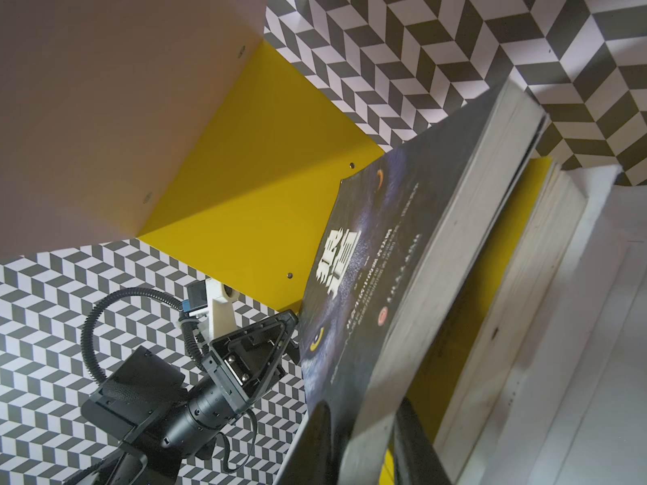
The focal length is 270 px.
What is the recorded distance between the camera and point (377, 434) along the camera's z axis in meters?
0.070

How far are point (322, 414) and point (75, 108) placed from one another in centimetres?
12.7

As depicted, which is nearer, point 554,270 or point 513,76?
point 554,270

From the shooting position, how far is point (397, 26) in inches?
8.99

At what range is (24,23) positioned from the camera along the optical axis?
0.071 metres

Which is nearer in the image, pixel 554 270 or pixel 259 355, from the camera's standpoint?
pixel 554 270

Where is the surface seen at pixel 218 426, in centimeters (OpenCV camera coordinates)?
(-11.5, 19.0, 30.1)

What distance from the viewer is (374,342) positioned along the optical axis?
75mm

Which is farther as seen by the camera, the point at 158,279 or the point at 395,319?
the point at 158,279

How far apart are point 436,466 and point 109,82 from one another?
155 mm

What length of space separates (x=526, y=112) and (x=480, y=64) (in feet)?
0.594

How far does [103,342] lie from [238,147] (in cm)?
53.5

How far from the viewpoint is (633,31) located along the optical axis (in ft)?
0.460

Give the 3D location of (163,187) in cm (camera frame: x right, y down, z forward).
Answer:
(-13.4, -4.3, 23.6)

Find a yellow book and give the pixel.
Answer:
(497, 268)

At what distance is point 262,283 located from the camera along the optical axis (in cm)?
28.4

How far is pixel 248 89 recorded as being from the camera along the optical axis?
10.50 inches

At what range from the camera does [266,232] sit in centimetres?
28.1
